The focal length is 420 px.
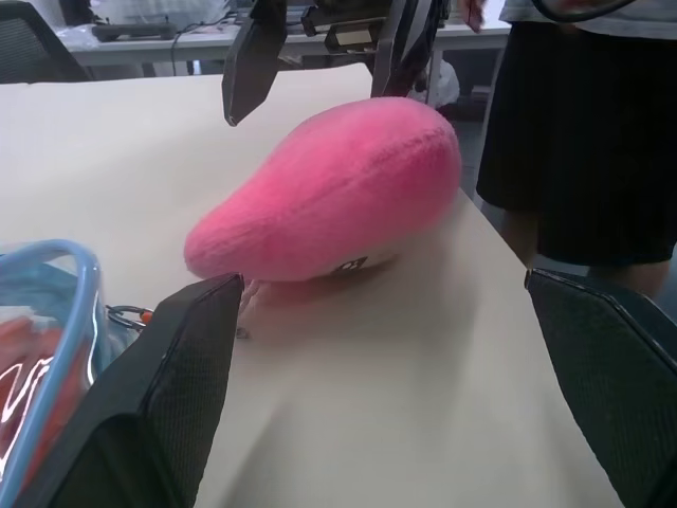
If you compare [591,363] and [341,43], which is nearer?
[591,363]

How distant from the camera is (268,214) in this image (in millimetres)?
135

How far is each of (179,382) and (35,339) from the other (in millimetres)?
108

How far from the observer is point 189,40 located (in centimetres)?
98.7

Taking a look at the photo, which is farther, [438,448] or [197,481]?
[438,448]

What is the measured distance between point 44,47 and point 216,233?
0.990 metres

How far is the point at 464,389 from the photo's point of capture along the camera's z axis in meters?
0.142

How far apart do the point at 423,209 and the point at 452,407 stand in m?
0.067

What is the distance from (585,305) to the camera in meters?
0.079

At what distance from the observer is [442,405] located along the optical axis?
137 millimetres

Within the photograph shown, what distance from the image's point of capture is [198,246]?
141 millimetres

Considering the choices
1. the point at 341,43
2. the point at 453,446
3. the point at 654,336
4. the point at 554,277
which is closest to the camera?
the point at 654,336

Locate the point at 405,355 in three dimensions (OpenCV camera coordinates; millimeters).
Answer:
(26, 38, 155)

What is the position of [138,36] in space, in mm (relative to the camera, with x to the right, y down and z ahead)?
(-501, -550, 1033)

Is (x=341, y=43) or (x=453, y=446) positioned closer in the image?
(x=453, y=446)

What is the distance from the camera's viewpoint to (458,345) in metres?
0.159

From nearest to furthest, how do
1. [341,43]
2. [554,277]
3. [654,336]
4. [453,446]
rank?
[654,336], [554,277], [453,446], [341,43]

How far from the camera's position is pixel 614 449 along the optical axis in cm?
7.0

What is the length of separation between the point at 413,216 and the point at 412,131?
0.028 metres

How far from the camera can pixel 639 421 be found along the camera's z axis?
0.064 metres

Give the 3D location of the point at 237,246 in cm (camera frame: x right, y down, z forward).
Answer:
(-3.3, -0.3, 13.7)

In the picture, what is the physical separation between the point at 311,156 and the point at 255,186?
0.022 meters

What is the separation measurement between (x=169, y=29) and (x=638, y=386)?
121.3cm
